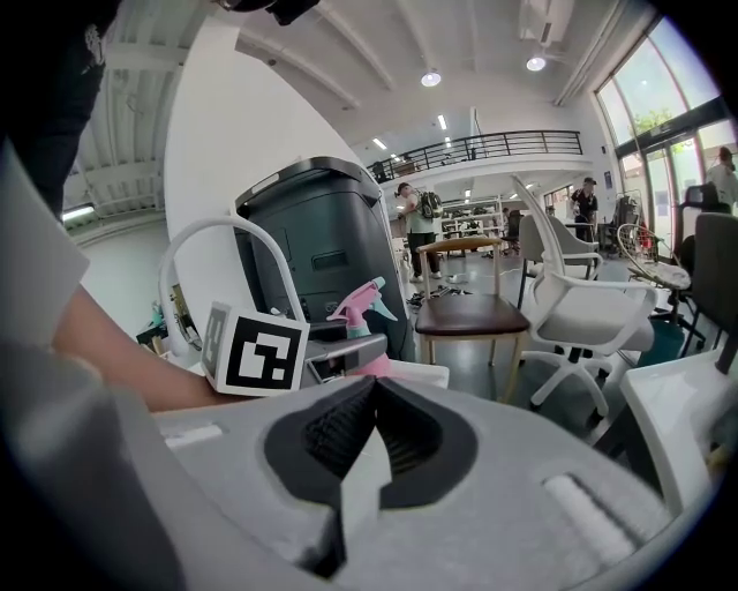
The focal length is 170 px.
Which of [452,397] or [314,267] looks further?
[314,267]

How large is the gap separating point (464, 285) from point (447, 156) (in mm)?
4559

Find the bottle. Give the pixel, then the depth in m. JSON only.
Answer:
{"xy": [360, 309], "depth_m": 0.249}

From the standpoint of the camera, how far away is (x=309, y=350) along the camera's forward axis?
15.9 cm

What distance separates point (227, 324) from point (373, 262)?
528mm

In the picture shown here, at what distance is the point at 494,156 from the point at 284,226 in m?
5.83

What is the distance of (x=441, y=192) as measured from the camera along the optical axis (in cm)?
498.5

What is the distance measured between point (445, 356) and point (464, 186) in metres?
5.68

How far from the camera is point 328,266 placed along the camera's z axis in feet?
1.84

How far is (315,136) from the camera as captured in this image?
1919 mm

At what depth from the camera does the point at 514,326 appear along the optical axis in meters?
0.48

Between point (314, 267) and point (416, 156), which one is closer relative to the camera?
point (314, 267)

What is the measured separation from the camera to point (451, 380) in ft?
2.79

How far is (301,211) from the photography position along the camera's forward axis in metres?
0.53

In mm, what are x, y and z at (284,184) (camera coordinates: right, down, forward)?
(-311, -381, 522)

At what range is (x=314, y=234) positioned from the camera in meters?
0.54

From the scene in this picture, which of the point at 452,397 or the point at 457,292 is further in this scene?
the point at 457,292

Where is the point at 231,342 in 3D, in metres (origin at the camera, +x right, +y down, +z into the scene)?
(-0.098, 0.035, 0.100)
